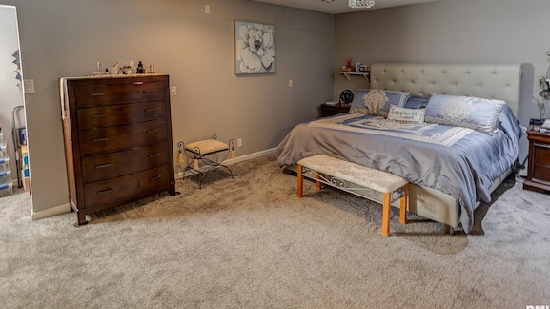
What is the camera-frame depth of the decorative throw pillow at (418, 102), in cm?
459.0
